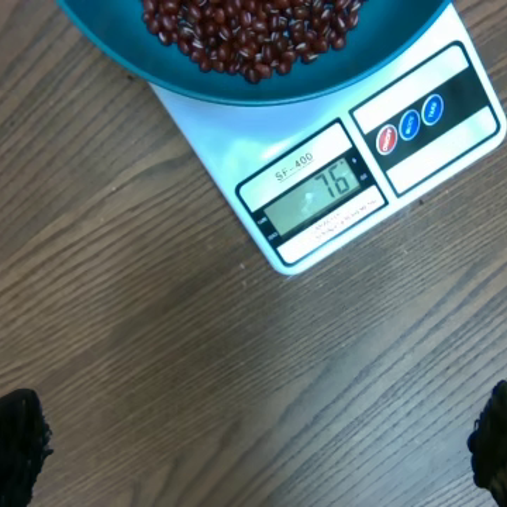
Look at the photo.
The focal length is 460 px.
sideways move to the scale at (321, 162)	right 29 mm
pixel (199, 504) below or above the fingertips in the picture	below
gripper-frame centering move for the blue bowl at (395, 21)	right 54 mm, up 76 mm
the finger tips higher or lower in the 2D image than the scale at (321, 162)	lower
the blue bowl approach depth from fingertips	145 mm
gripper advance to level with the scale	175 mm
